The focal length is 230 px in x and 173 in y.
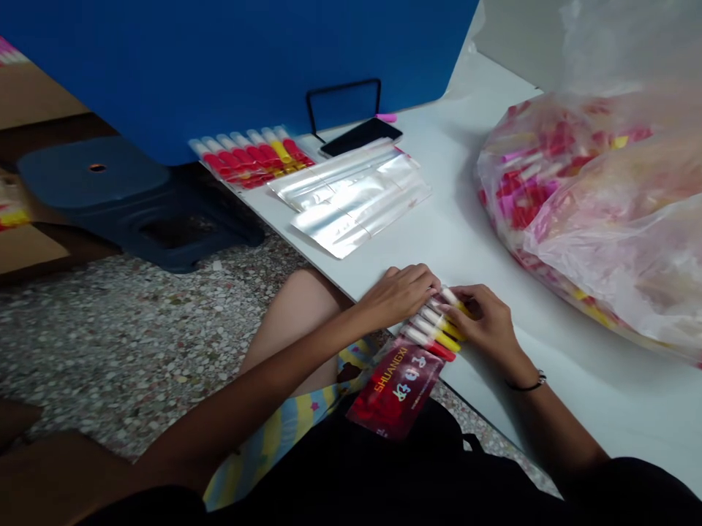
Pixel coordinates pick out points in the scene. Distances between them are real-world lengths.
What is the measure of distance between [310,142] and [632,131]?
47.8cm

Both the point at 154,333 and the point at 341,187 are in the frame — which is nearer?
the point at 341,187

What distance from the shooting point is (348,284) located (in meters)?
0.33

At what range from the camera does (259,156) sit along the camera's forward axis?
35.8 centimetres

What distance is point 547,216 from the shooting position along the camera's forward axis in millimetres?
227

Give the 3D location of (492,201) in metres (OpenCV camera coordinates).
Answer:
(0.224, -0.130, 0.324)

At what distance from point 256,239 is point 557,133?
1.03 m

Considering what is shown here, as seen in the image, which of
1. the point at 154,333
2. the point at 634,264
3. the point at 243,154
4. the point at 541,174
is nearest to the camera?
the point at 634,264

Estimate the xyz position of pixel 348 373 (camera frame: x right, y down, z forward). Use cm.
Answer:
(0.0, 22.0, 35.3)

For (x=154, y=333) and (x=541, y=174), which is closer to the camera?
(x=541, y=174)

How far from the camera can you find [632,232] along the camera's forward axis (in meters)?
0.18

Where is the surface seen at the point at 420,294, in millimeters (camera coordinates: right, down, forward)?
(85, 51, 270)

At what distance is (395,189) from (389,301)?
240 mm

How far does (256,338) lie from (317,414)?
150 millimetres

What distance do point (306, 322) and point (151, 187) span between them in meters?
0.63

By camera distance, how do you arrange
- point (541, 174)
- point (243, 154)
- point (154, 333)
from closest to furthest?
point (541, 174), point (243, 154), point (154, 333)

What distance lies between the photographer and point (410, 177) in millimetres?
379

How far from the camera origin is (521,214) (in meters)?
0.29

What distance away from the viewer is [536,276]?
306 mm

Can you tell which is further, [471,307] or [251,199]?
[251,199]

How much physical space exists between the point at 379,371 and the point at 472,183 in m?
0.45

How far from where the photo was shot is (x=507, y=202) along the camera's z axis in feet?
0.99

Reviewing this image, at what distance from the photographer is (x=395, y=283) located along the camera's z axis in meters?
0.28
